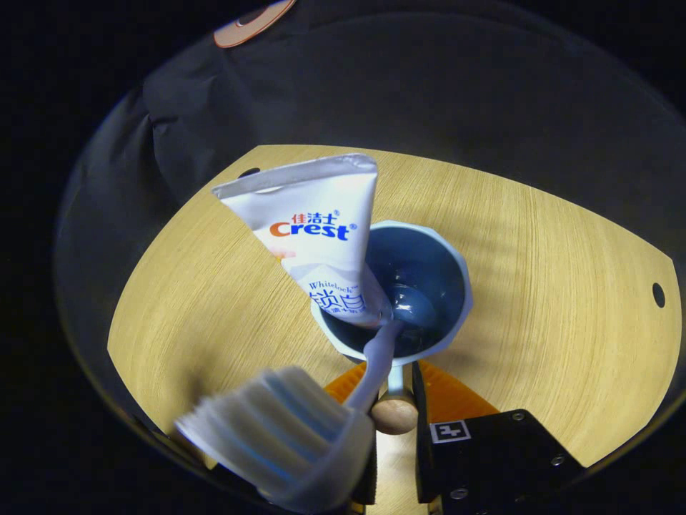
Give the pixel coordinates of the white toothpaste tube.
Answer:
(317,222)

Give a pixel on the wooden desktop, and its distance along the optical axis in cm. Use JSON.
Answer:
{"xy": [560, 287], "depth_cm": 17.6}

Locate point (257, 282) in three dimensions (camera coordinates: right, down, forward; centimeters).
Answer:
(-11.3, 3.5, 28.4)

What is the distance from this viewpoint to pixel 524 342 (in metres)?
0.16

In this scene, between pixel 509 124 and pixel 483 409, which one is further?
pixel 509 124

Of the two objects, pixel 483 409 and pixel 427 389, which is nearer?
pixel 483 409

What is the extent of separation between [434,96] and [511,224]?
246mm

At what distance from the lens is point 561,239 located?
207 mm

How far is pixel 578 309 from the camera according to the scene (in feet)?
0.50

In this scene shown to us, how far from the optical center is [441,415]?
2.55 inches

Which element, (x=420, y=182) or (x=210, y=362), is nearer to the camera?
(x=210, y=362)

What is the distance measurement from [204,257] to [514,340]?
442 mm

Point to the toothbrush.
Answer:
(281, 435)

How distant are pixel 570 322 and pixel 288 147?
2.096 ft

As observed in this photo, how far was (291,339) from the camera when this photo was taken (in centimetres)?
23.2

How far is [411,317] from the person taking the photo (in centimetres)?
17.2

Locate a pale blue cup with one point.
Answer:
(431, 287)

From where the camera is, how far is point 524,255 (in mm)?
211

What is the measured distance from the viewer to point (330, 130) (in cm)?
40.8

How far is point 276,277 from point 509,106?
412mm

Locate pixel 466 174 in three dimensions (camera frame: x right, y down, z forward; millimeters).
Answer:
(193, -157, 310)
